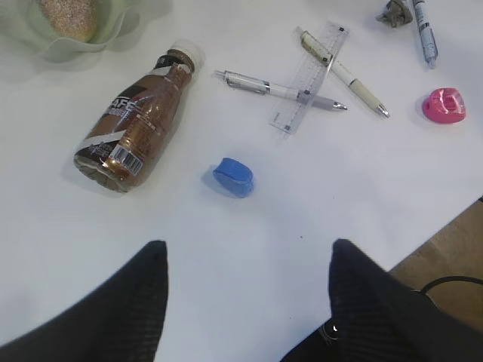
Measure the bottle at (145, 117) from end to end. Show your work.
True size ≈ 16.8 cm
Endpoints: (98, 181), (197, 48)
Apparent size = √((197 - 98)² + (181 - 48)²) = 166 px
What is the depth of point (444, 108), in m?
0.40
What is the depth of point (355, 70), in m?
0.43
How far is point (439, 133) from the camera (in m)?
0.40
